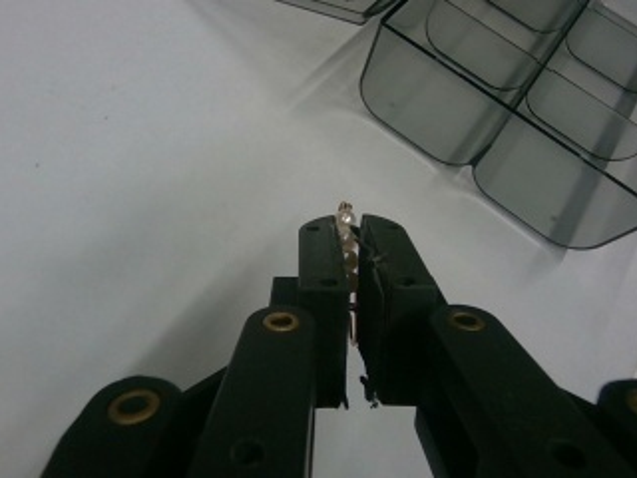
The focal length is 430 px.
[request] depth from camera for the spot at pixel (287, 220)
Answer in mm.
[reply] Somewhere near 170 mm.
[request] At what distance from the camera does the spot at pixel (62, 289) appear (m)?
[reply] The spot at pixel (62, 289) sits about 0.143 m away.
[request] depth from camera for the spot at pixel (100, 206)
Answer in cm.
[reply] Somewhere near 15.8 cm.
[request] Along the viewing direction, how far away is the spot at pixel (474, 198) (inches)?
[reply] I'd say 7.6 in.
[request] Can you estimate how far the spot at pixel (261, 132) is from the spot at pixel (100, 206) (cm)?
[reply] Around 7.1 cm.
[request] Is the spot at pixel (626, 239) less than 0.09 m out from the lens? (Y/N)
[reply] N
